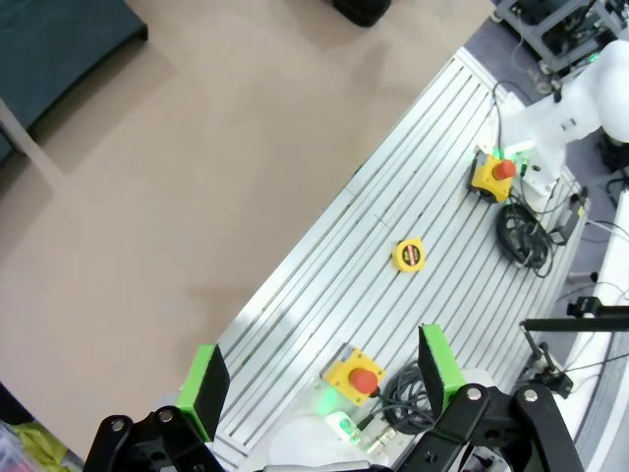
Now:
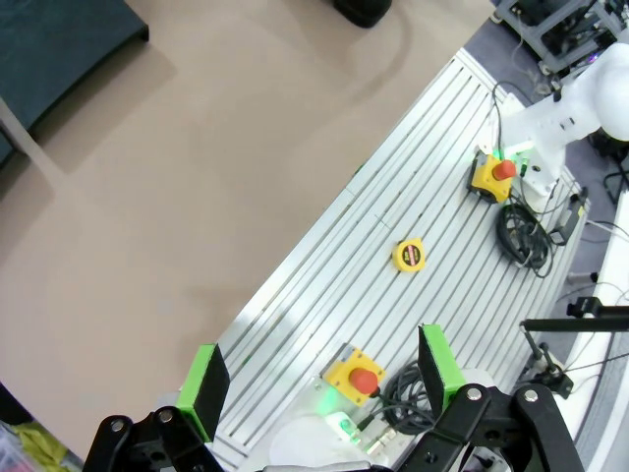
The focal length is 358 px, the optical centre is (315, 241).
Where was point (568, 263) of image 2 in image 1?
[568, 262]
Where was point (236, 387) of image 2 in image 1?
[236, 387]
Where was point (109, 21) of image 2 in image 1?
[108, 20]
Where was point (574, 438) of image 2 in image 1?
[574, 437]
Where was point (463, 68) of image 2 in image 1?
[463, 67]
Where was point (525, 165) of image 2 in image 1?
[525, 165]
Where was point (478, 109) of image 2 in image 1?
[478, 109]
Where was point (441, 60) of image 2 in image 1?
[442, 59]
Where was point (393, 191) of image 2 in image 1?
[393, 190]
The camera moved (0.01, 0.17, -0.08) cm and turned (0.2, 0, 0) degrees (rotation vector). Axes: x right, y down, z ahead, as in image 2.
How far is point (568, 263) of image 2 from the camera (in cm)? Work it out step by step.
In image 1: (568, 262)
Lens distortion: too large to triangulate
Estimated depth: about 77.7 cm
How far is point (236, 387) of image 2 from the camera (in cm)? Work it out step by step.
In image 1: (236, 387)
Lens distortion: too large to triangulate
Estimated depth: about 55.3 cm
